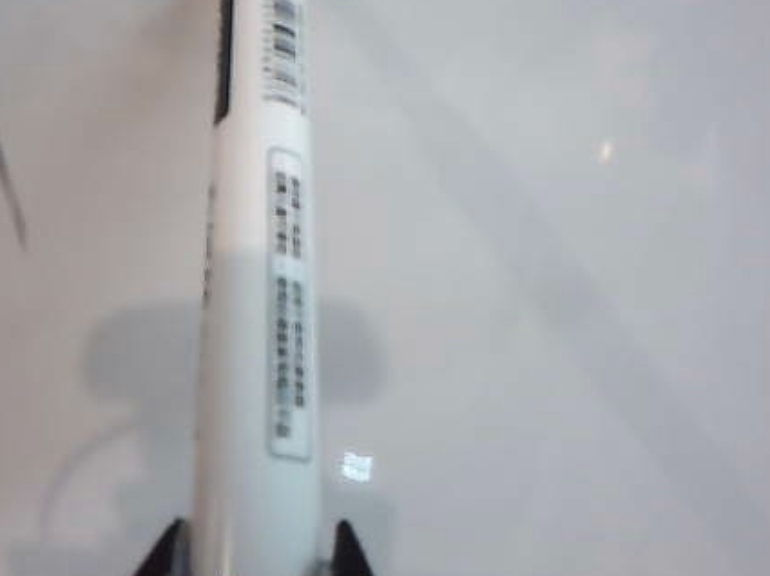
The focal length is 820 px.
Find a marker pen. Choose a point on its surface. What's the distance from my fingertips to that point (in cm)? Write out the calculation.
Where the fingertips would meet: at (262, 540), depth ≈ 9.6 cm
Marker pen: at (259, 279), depth ≈ 11.2 cm
Forward = object depth − fingertip depth = 11.2 − 9.6 = 1.6 cm
Right of the fingertips ≈ -0.2 cm
Down from the fingertips ≈ -2.9 cm
Distance = √(forward² + right² + down²) = √(1.6² + (-0.2)² + (-2.9)²) = 3.3 cm
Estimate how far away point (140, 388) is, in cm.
25.9
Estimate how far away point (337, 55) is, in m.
0.17
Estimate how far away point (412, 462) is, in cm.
24.3
